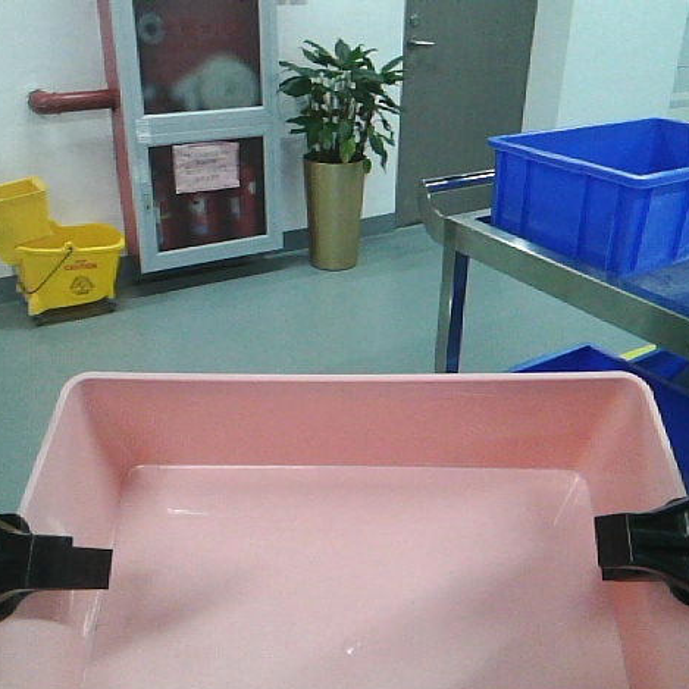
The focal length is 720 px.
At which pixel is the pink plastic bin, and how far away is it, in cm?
(271, 538), 44.8 cm
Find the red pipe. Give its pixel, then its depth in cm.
(43, 102), 301.8 cm
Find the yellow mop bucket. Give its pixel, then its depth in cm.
(63, 271), 305.4 cm
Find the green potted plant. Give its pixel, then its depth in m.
(344, 122), 3.283 m
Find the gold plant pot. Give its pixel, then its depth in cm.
(334, 190), 331.9 cm
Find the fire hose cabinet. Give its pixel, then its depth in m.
(204, 110), 3.117 m
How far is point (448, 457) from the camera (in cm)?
46.0
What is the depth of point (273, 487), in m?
0.47
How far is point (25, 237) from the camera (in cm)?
294.5
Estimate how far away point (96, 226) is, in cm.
328.3
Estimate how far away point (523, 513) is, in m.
0.46
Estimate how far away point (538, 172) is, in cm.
131.1
